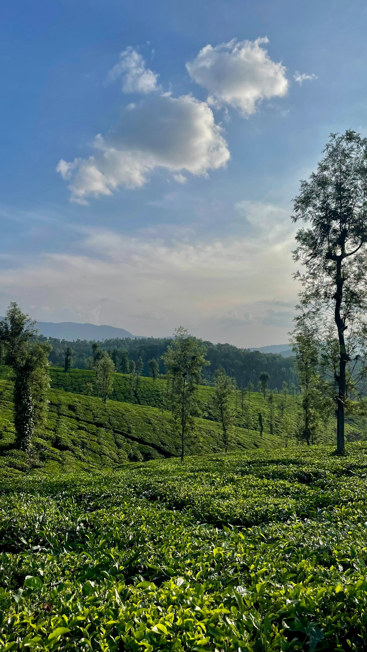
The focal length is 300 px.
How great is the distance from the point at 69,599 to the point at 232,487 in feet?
32.2

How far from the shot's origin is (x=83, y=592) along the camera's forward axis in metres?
5.05

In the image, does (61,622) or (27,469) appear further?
(27,469)

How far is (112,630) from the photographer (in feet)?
13.7

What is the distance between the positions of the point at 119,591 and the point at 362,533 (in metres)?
5.90

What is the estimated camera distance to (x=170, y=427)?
65.4m

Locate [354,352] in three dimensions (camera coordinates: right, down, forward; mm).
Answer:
(13643, 2150, 24250)

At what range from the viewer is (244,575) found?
5.68m

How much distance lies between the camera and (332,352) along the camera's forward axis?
2466cm

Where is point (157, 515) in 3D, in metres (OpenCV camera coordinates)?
(-0.78, 5.82, 9.34)

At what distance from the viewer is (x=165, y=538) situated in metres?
7.47

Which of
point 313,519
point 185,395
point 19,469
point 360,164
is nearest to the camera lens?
point 313,519

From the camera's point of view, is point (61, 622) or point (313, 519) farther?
point (313, 519)

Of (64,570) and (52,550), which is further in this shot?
(52,550)

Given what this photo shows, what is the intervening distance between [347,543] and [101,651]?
220 inches

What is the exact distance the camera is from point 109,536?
7.76 m

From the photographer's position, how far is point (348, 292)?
83.1 feet

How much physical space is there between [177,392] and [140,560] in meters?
31.3

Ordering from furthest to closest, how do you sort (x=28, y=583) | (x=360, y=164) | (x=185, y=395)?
(x=185, y=395)
(x=360, y=164)
(x=28, y=583)

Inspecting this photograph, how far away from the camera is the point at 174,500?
38.1 feet

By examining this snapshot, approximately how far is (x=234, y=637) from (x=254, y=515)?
632cm

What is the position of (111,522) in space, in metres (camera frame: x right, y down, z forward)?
(-2.11, 5.72, 8.88)

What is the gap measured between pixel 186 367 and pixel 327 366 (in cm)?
1566
